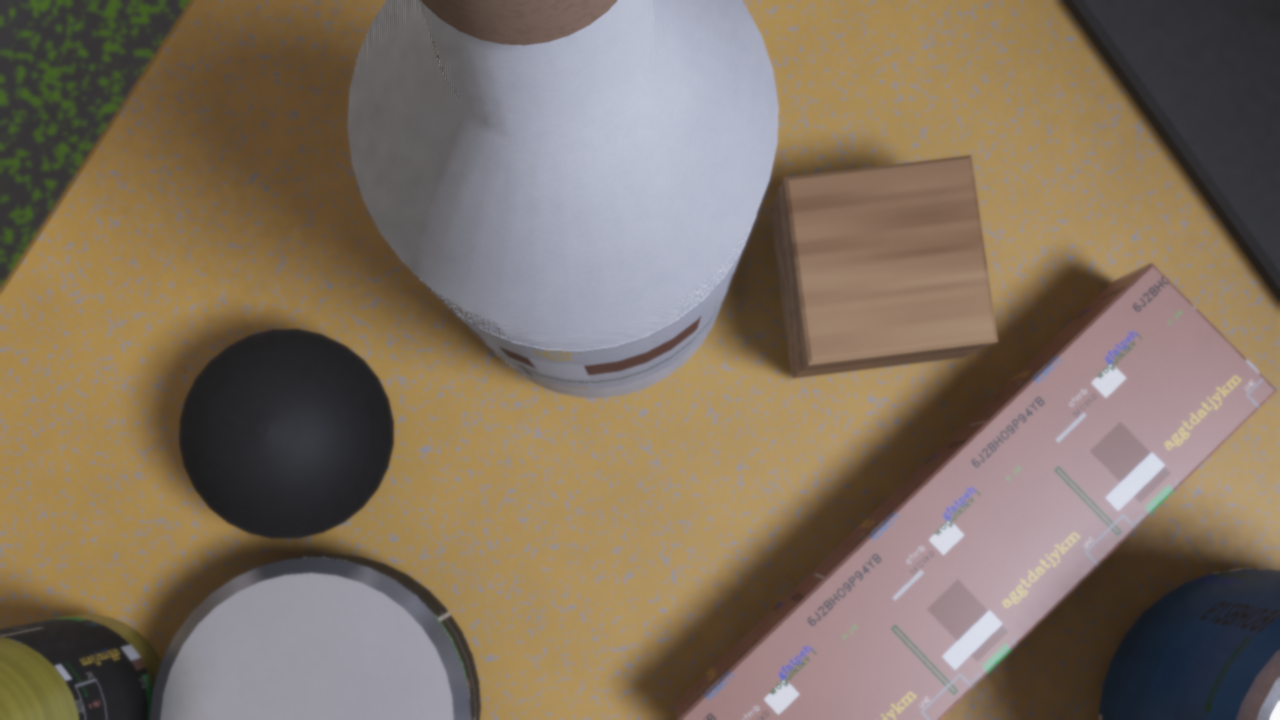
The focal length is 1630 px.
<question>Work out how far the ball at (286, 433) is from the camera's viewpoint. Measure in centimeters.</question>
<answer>Roughly 41.2 centimetres from the viewpoint.</answer>
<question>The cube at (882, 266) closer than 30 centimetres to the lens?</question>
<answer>No.</answer>
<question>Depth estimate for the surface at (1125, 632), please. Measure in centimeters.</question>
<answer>The camera is 46.2 centimetres from the surface at (1125, 632).</answer>
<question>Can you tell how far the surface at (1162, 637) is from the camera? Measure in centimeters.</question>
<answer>The surface at (1162, 637) sits about 42.8 centimetres away.</answer>
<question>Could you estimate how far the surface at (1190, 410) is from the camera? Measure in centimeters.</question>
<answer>The surface at (1190, 410) sits about 43.1 centimetres away.</answer>
